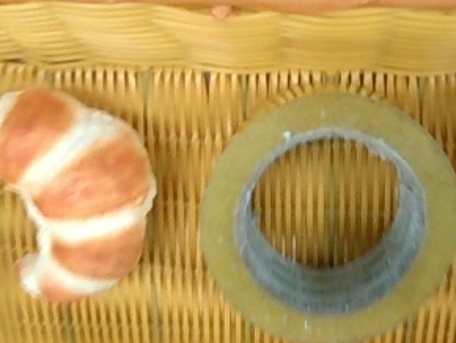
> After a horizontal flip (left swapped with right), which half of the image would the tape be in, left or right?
left
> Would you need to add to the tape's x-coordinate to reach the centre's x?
no
